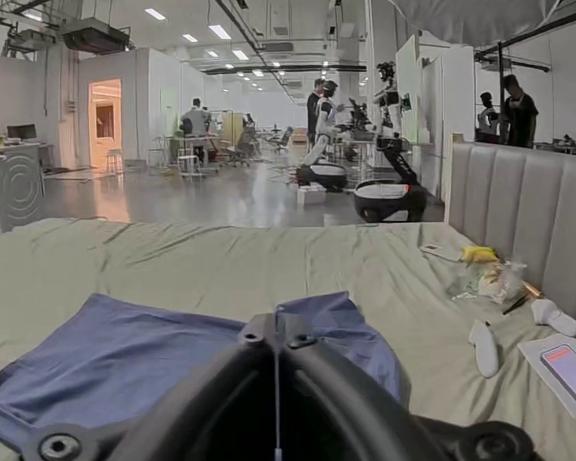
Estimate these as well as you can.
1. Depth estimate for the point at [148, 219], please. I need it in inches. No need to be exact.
126
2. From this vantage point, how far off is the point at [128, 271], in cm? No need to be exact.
84
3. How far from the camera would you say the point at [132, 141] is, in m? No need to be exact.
6.84
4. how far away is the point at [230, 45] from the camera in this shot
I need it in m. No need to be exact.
7.16
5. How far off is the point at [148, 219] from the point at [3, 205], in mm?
1544
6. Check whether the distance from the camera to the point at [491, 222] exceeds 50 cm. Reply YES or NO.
YES
